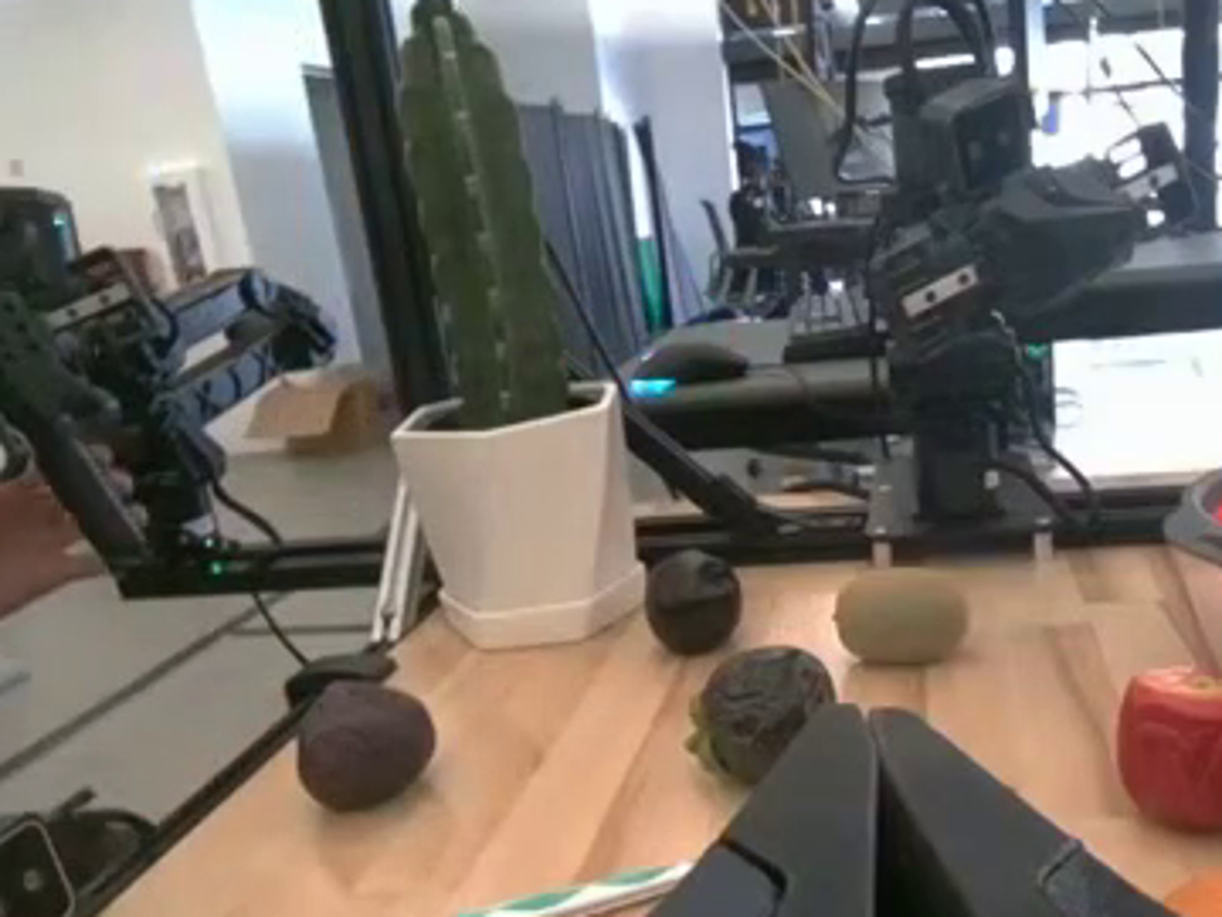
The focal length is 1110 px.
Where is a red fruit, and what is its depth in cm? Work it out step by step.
Location: (1196, 725)
Endpoints: (1198, 674), (1198, 830)
Size in the image = 830 - 674 = 156 px
Actual size ≈ 5.9 cm
Depth = focal length · actual size / size in the image = 1110 · 5.9 / 156 = 42.0 cm
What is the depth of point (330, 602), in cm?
81.6
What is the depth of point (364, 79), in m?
0.686
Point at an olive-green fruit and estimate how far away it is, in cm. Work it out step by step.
Location: (901, 606)
Endpoints: (836, 616), (965, 616)
Size in the image = 965 - 836 = 129 px
Actual size ≈ 6.8 cm
Depth = focal length · actual size / size in the image = 1110 · 6.8 / 129 = 58.5 cm
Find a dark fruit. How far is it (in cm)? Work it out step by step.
Location: (364, 725)
Endpoints: (300, 747), (432, 747)
Size in the image = 432 - 300 = 132 px
Actual size ≈ 5.6 cm
Depth = focal length · actual size / size in the image = 1110 · 5.6 / 132 = 47.1 cm
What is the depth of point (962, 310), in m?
0.565
